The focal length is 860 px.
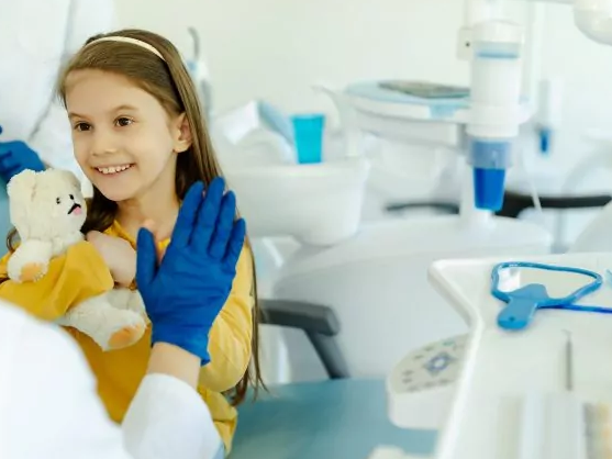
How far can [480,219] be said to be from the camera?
5.03 ft

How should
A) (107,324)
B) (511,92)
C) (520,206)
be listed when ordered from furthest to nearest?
(520,206)
(511,92)
(107,324)

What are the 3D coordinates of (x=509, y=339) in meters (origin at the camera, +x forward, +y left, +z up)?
(0.79, -0.19, -0.10)

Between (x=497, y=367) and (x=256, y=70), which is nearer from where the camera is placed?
(x=497, y=367)

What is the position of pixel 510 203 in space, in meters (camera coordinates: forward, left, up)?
(1.97, -0.48, 0.06)

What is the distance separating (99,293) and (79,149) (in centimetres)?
18

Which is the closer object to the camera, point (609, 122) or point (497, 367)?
point (497, 367)

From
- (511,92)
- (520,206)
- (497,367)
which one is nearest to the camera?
(497,367)

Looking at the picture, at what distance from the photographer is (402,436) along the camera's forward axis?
1201mm

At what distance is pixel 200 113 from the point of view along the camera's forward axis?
46.1 inches

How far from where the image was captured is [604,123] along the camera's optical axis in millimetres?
2113

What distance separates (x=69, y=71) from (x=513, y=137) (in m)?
0.62

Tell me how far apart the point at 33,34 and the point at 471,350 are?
93 centimetres

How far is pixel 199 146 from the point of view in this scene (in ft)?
3.81

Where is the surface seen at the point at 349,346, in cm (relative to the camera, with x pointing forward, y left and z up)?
(158, -8, -22)

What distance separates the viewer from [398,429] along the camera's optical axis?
122 centimetres

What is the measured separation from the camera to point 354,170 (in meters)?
1.46

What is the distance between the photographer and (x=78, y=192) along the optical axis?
41.4 inches

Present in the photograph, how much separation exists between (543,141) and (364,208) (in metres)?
0.48

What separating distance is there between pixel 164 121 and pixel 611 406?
0.68 m

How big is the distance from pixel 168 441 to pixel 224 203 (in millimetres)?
258

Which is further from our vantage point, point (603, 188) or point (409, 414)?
point (603, 188)

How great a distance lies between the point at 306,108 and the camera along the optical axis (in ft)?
7.02
